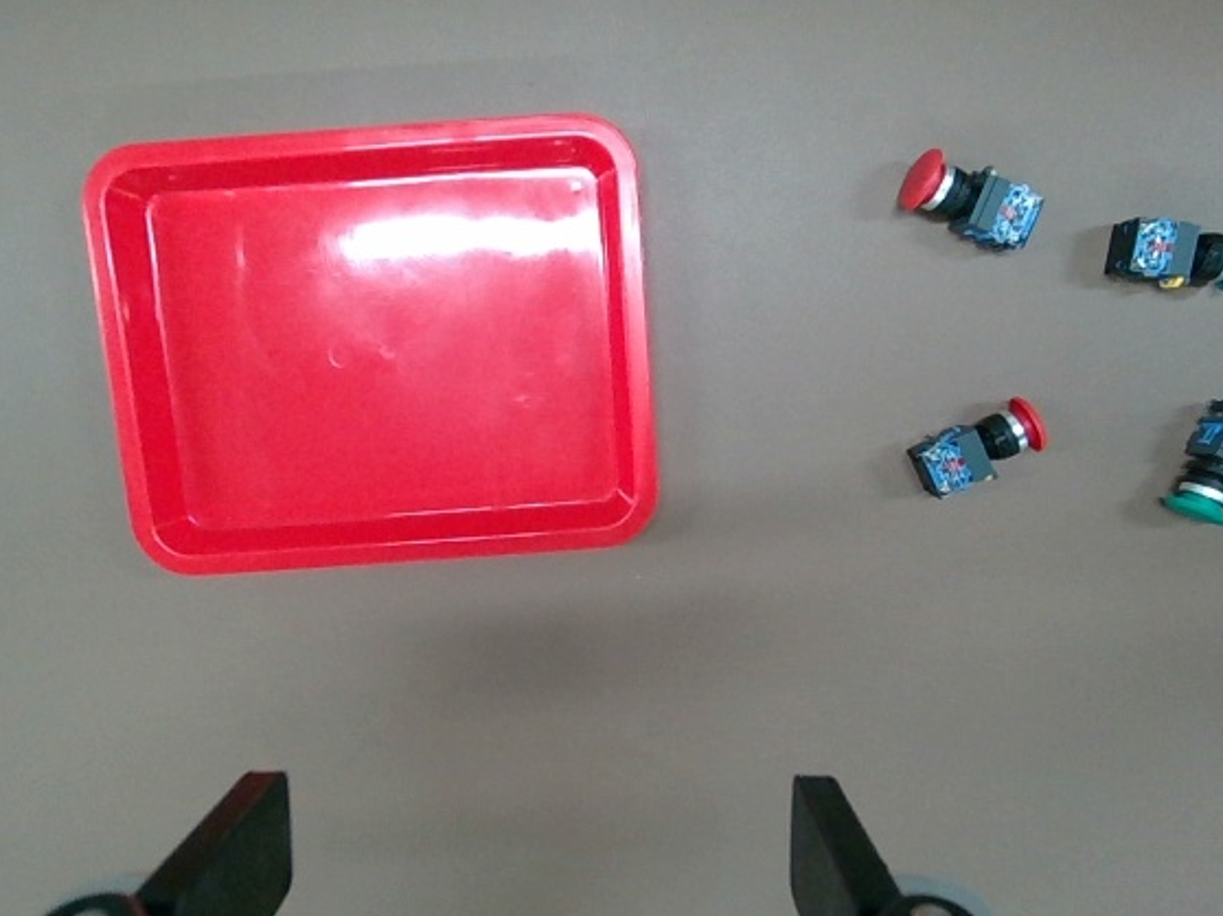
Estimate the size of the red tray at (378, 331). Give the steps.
Physical span ~ 33.1 cm
Opposite edges: (107, 363), (645, 325)
Apparent span = sqrt((645 - 107)**2 + (363 - 325)**2) = 539 px
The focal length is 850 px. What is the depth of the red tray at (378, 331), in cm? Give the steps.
Distance = focal length * physical span / apparent span = 850 * 33.1 / 539 = 52.2 cm
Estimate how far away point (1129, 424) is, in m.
0.56
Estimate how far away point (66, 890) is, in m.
0.60
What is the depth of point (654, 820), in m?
0.60
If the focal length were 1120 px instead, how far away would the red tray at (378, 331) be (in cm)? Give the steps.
Distance = focal length * physical span / apparent span = 1120 * 33.1 / 539 = 68.8 cm
